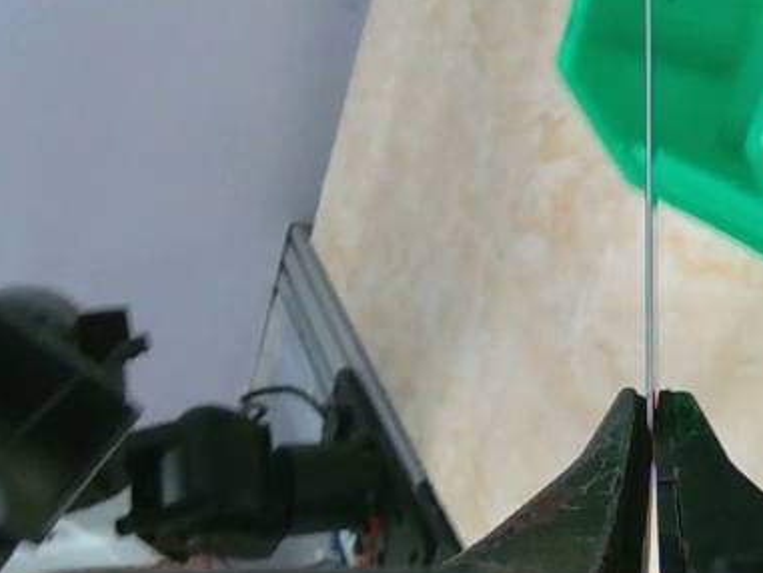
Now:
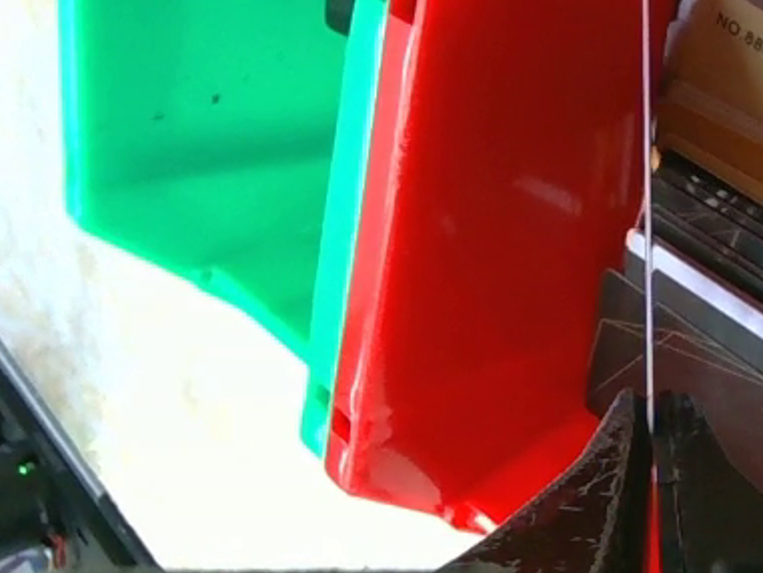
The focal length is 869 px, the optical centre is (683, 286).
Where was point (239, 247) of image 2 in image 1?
[654, 133]
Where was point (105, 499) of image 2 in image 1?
[422, 486]
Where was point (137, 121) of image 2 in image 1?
out of view
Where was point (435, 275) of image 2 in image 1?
out of view
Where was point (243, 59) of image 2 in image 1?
out of view
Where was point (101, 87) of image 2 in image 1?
out of view
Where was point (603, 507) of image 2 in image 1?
on the gripper
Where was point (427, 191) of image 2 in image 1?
out of view
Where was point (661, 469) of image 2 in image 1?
on the gripper
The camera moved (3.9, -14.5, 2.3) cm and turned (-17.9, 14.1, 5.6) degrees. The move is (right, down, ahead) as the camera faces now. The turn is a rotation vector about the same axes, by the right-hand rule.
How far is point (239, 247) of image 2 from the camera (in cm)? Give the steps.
Same point in image 1: (654, 133)
Lens distortion: small
Without the rotation = (654, 133) rotated by (17.9, -14.1, -5.6) degrees = (383, -174)
Disparity in y = -174 - 247 = -421 px
Pixels from centre = -174 - 286 = -460 px
Depth = (focal length * move down - pixels from centre * move ahead) / disparity = (869 * (-14.5) - (-460) * 2.3) / (-421) = (-12600.5 - (-1058)) / (-421) = -11542.5 / (-421) = 27.4 cm
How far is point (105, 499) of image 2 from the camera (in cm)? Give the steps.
Same point in image 1: (422, 486)
Lens distortion: too large to triangulate
Estimated depth ~ 50.3 cm
